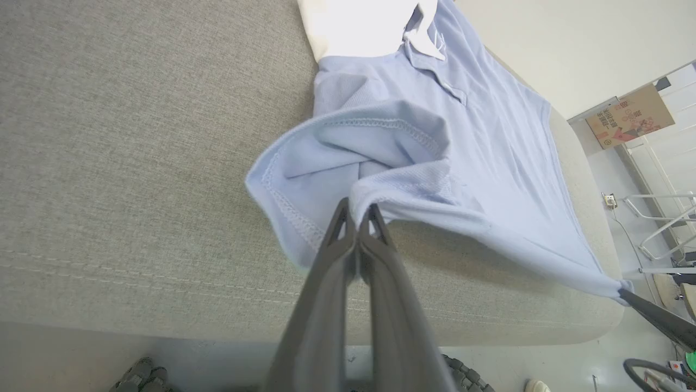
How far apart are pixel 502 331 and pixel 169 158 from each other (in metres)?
0.385

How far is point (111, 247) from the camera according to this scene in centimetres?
14.3

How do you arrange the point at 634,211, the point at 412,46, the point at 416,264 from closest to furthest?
the point at 416,264 < the point at 412,46 < the point at 634,211

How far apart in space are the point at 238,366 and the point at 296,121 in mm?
512

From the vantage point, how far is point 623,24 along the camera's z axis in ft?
3.377

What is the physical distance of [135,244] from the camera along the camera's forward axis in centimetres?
14.8

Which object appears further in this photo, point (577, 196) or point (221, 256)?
point (577, 196)

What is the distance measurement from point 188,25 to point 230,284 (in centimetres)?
18.2

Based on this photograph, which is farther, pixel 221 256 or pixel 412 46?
pixel 412 46

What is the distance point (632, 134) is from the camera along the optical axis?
215.9 centimetres

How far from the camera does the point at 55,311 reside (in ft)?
0.427

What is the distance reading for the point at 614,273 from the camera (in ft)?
1.588

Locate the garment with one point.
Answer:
(413, 164)

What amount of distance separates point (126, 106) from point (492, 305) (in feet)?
1.262

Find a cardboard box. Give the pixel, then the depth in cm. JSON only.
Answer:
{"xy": [631, 115], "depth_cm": 214.8}

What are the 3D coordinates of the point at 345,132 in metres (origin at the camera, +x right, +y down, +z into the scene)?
(-0.001, -0.031, 0.152)

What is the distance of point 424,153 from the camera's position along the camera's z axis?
15.7cm

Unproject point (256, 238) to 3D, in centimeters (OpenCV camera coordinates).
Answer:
(-6.2, 3.6, 18.1)

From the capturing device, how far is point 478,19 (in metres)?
1.089
